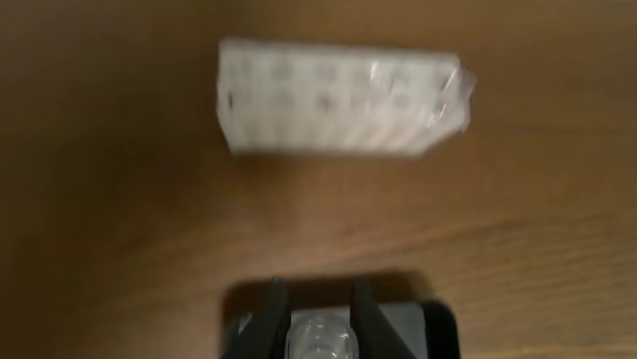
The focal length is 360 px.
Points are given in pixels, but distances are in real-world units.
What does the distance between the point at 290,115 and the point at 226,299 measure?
0.169 metres

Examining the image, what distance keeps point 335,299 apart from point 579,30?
423 millimetres

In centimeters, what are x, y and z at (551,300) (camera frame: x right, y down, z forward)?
(22.9, 11.9, 34.5)

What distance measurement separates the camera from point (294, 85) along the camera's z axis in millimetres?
256

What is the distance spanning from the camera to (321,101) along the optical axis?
25.8 cm

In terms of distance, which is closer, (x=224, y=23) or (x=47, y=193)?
(x=47, y=193)

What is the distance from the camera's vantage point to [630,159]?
0.390m

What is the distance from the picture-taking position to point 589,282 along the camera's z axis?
0.354 m

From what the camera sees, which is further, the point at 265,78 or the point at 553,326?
the point at 553,326

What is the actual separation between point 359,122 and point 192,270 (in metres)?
0.191

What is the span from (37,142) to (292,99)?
9.36 inches

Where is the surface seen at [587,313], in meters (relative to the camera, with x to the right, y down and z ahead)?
(0.266, 0.133, 0.347)

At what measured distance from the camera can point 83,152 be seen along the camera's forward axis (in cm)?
31.4

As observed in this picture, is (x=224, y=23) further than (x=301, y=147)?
Yes

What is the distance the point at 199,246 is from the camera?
31.2 cm

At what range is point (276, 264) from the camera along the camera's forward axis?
1.041 ft

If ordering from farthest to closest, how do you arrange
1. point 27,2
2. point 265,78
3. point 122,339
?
1. point 27,2
2. point 122,339
3. point 265,78

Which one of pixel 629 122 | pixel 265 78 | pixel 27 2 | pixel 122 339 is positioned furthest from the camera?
pixel 629 122

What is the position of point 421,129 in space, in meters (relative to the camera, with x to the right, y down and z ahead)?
(0.081, -0.039, 0.275)

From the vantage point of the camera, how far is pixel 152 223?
31.0 cm

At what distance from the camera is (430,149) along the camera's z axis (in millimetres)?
360

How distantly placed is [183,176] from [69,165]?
9.8 cm

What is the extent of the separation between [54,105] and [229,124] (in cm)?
18.6
